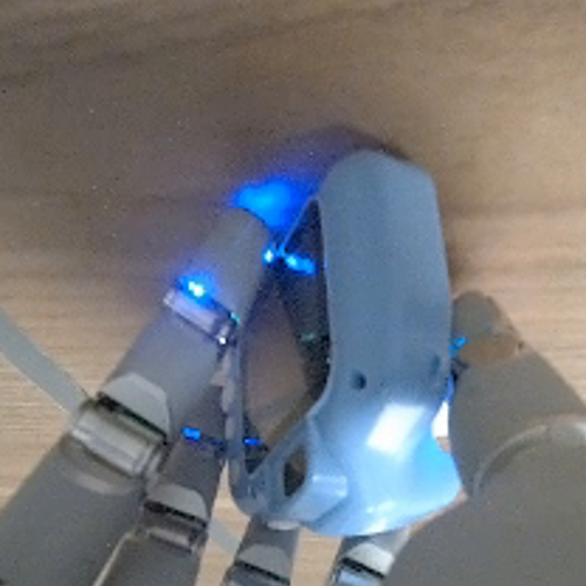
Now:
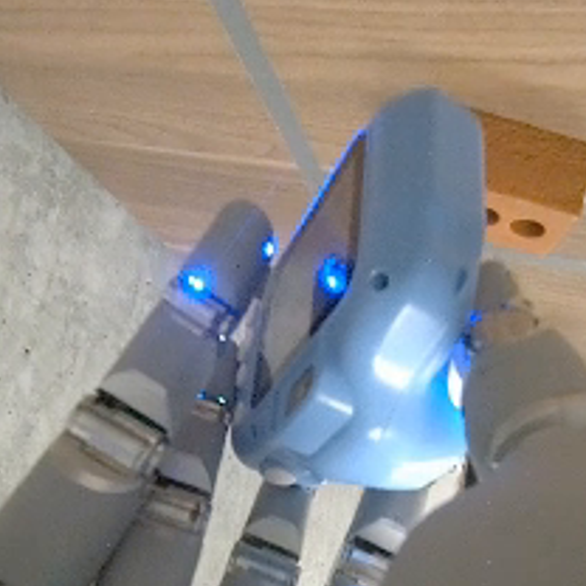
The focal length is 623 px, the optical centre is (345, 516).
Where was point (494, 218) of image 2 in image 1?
out of view
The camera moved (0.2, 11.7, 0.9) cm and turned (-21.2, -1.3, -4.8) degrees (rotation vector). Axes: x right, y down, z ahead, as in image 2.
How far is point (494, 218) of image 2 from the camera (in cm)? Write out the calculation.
Match in image 1: out of view, so can't triangulate
Depth ≈ 36.8 cm
